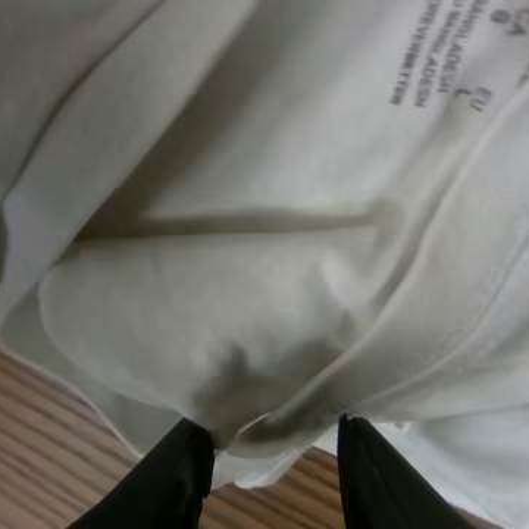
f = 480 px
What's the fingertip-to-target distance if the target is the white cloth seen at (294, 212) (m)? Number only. 0.05
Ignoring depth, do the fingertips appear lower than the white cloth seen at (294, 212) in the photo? yes
